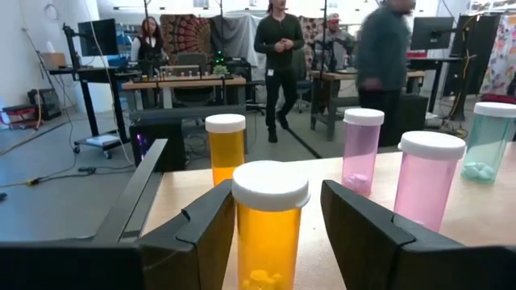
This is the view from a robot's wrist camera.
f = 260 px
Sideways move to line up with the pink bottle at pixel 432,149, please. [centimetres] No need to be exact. right: 7 centimetres
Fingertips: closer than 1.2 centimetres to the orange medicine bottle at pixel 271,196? no
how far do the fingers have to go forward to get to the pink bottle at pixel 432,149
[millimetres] 16 millimetres
